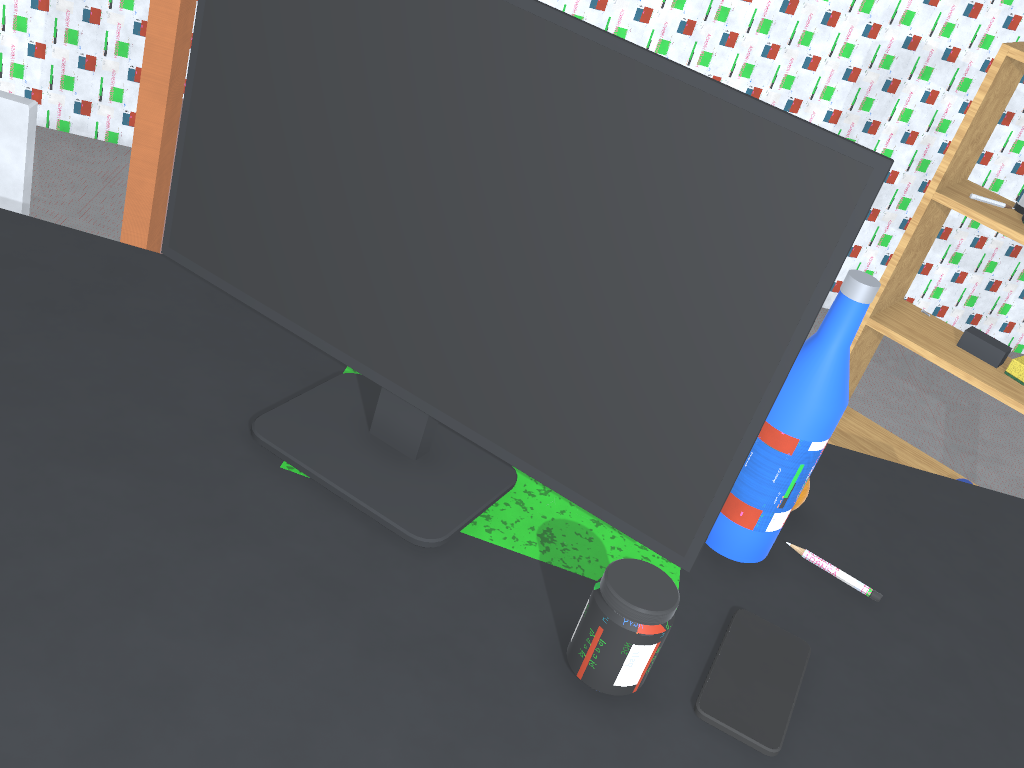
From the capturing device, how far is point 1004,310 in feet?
14.32

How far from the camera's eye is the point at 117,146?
3679mm

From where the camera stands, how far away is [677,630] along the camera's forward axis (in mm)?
994

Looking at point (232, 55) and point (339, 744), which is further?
point (232, 55)

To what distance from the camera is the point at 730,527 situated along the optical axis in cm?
109.2

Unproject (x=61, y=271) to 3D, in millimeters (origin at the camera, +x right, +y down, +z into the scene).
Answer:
(-472, -118, 1188)

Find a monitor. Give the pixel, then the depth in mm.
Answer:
(508, 253), 932 mm

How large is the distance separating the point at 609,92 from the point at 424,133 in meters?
0.17

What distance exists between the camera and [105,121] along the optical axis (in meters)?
3.65

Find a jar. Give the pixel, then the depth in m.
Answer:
(623,626), 0.861 m

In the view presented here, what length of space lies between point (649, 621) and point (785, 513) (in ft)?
0.92

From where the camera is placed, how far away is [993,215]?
236.9cm

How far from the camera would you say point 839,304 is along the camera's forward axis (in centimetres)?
99.3

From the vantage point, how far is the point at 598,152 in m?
0.86

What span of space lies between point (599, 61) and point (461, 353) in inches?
11.12

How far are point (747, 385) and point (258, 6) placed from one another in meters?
0.53

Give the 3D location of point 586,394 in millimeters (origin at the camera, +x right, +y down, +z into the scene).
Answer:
(62, 9, 940)

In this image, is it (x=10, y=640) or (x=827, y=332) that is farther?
(x=827, y=332)

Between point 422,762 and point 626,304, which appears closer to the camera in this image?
point 422,762
